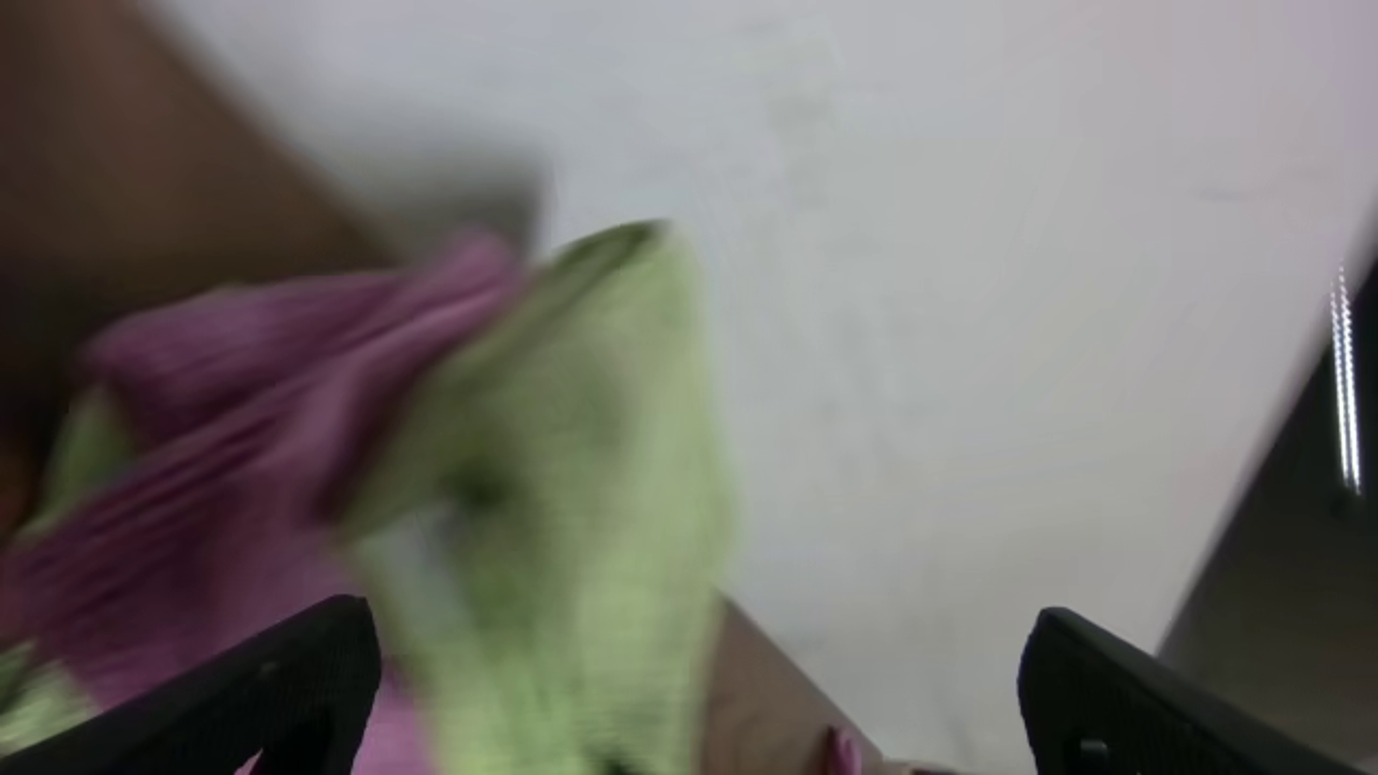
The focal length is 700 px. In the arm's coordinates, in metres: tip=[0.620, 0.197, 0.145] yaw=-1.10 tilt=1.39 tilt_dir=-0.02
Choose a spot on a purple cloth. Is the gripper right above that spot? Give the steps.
Purple cloth: pixel (255, 377)
Spot straight below the gripper: (42, 698)
Gap right in the image ≈ -0.004 m
Gap up in the image ≈ 0.068 m
Image right, in the arm's axes = (cos(yaw), sin(yaw)) = (cos(-1.10), sin(-1.10)) = (0.454, -0.891)
Image up, in the arm's axes = (-sin(yaw), cos(yaw)) = (0.891, 0.454)
Move = gap right × image right + gap up × image up = -0.004 × (0.454, -0.891) + 0.068 × (0.891, 0.454) = (0.059, 0.034) m
Goal = tip + move = (0.620, 0.197) + (0.059, 0.034) = (0.679, 0.231) m
Length of the move = √(0.059² + 0.034²) = 0.068 m
Lined up (within 0.02 m)? 0.068 ≥ 0.02, so no
